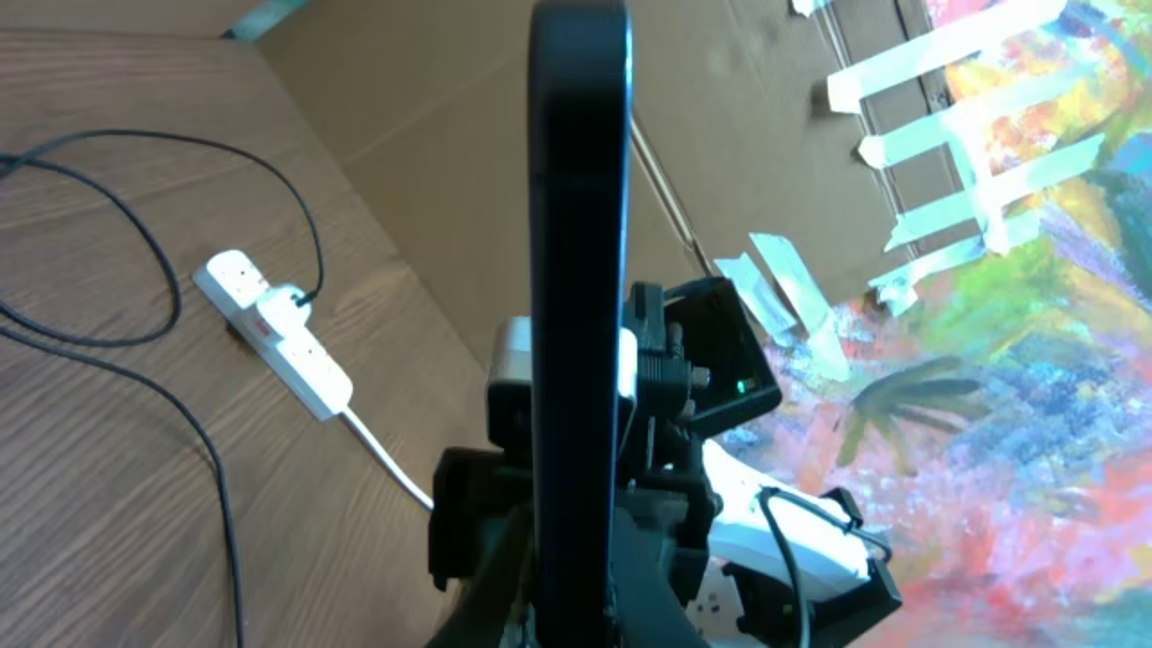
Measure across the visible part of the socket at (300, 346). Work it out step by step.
True span ≈ 20.5 cm
Opposite edges: (218, 254), (349, 400)
Span in the image = √((349 - 218)² + (400 - 254)²) = 196 px
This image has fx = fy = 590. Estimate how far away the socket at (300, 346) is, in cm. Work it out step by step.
Distance from the camera = focal length · true span / span in the image = 590 · 20.5 / 196 = 61.7 cm
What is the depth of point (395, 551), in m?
0.672
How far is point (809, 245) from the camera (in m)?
0.967
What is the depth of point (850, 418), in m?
1.111
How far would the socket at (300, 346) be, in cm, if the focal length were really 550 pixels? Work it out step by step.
Distance from the camera = focal length · true span / span in the image = 550 · 20.5 / 196 = 57.5 cm
